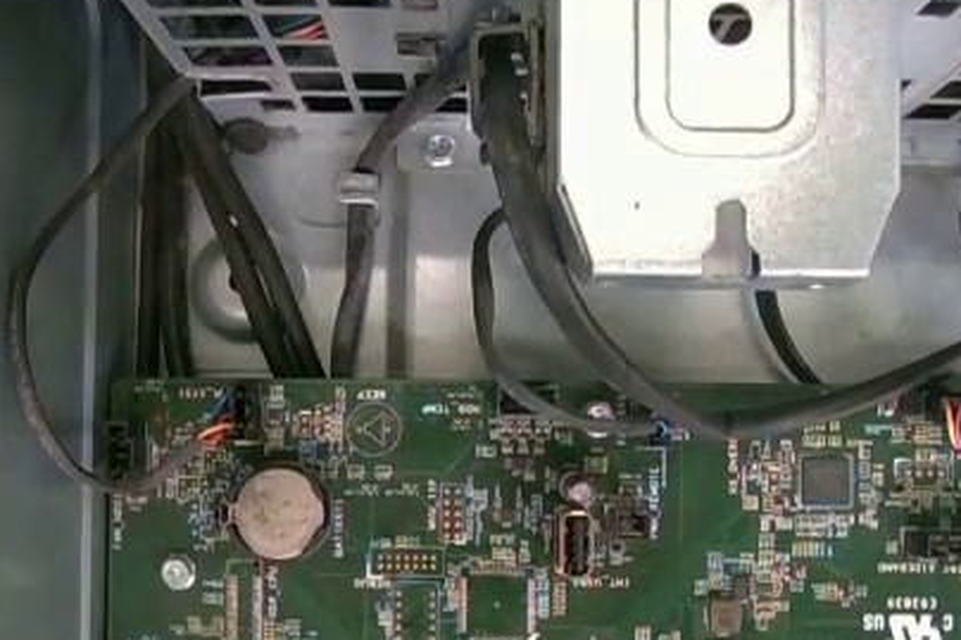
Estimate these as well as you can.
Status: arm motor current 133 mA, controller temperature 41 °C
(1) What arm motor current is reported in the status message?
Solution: 133 mA
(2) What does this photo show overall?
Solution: It shows the inside of an electronic device with a metal case. A green circuit board fills the lower part, and dark cables run above and across it. A silvery metal bracket or housing sits at the upper right, near metal panels with rectangular openings.
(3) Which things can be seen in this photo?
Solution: A green circuit board, a coin cell battery, dark cables, a silvery metal housing, a metal grille and a screw are in view.
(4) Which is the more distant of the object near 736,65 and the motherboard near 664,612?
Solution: motherboard
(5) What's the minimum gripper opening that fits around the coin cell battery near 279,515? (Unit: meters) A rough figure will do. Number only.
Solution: 0.02
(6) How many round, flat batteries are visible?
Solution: One
